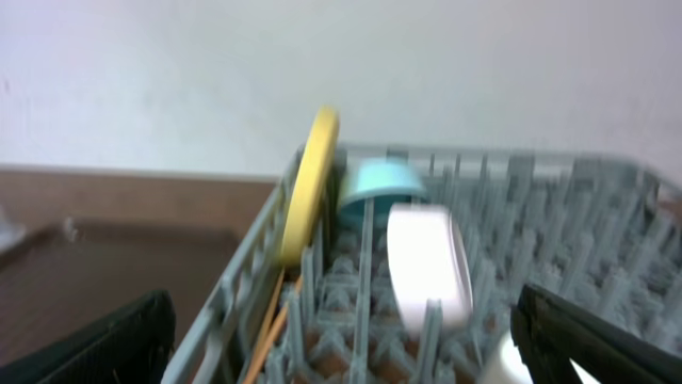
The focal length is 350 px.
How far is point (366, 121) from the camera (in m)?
0.594
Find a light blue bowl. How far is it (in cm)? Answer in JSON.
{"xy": [385, 179], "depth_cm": 38.9}
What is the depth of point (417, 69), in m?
0.552
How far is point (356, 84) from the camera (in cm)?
56.9
